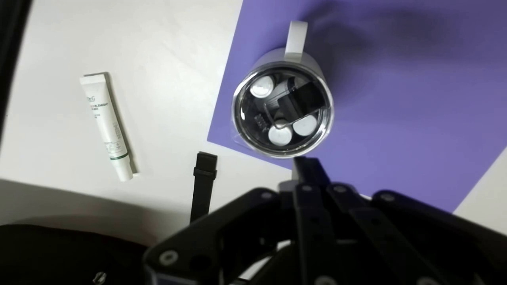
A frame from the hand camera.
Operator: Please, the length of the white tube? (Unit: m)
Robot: Roughly 0.142 meters at its longest.
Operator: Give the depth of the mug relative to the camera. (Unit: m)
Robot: The mug sits about 0.249 meters away.
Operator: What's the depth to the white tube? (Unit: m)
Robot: I'd say 0.353 meters.
